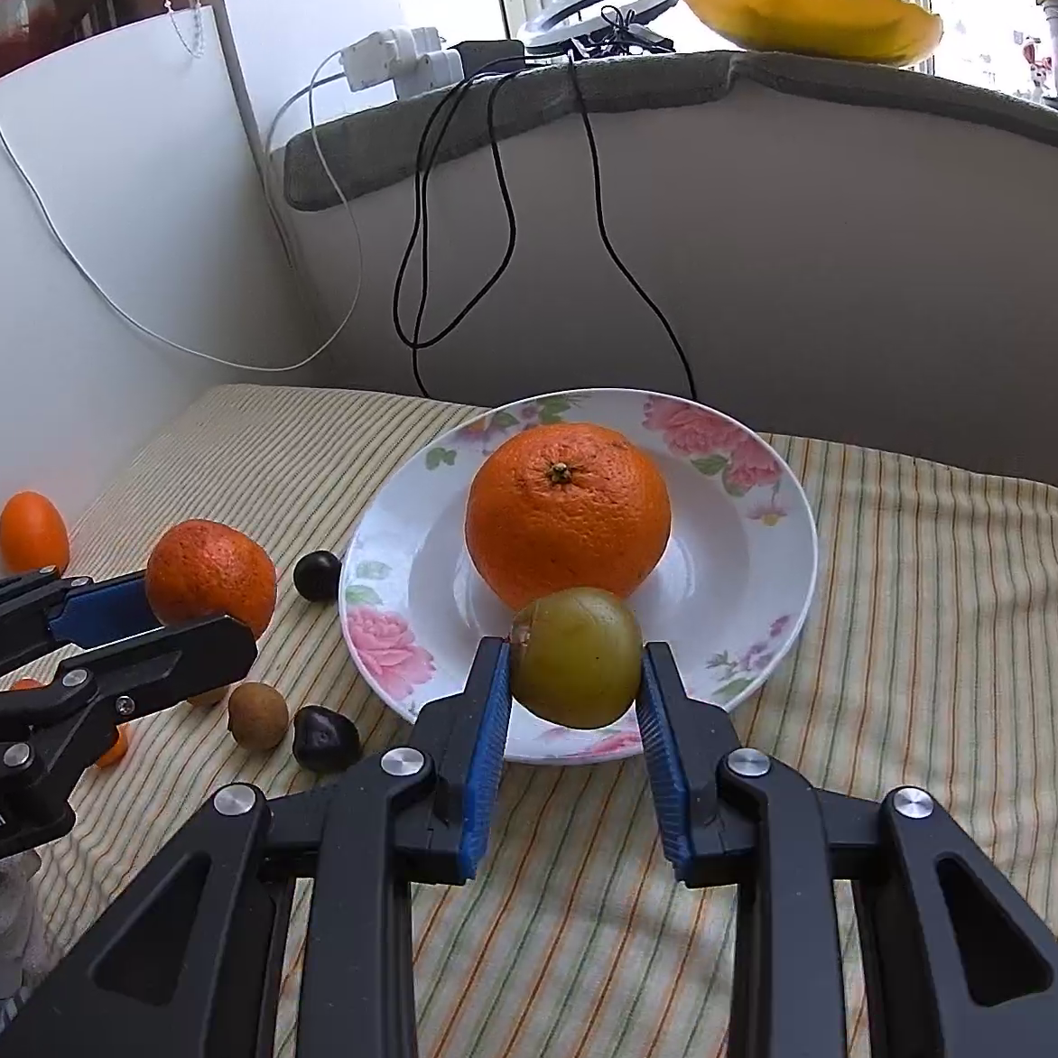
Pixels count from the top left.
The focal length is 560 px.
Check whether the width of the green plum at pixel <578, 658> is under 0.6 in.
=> no
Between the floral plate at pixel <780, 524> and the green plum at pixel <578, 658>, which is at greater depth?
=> floral plate
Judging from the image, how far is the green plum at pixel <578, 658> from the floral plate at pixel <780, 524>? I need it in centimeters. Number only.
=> 11.8
